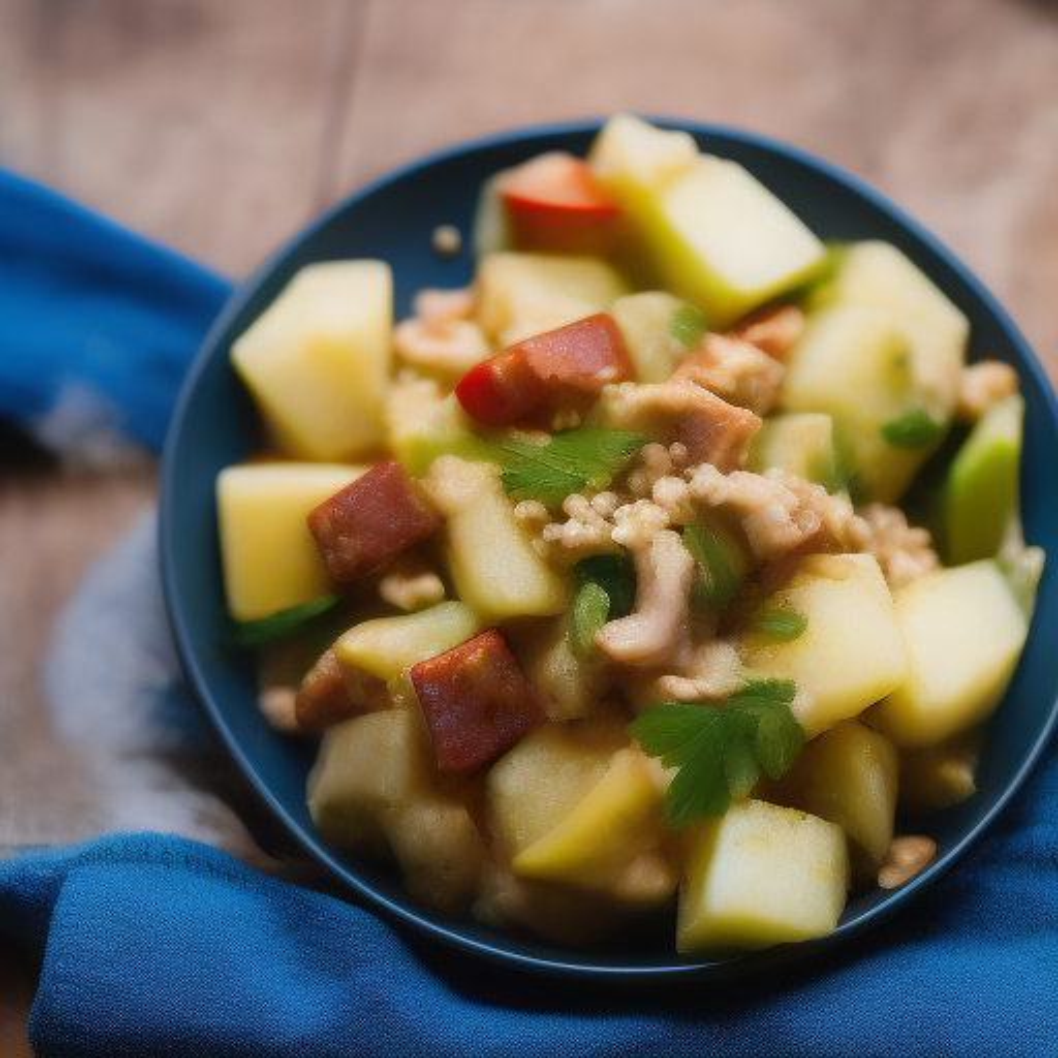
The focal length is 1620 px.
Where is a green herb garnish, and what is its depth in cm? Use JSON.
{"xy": [722, 747], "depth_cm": 30.0}
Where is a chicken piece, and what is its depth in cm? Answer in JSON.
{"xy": [682, 420], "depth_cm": 31.4}
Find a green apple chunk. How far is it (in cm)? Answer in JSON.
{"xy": [703, 220], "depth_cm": 34.2}
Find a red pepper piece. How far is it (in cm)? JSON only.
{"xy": [546, 370], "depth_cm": 31.9}
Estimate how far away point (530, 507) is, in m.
0.311
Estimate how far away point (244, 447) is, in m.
0.358
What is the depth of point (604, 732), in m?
0.315
